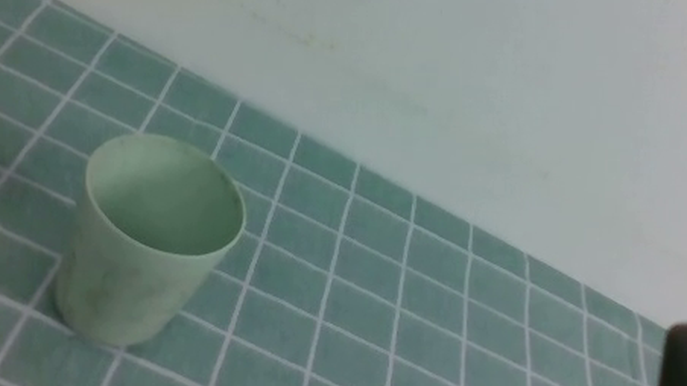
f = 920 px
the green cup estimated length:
106 mm
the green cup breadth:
66 mm
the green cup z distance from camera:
485 mm
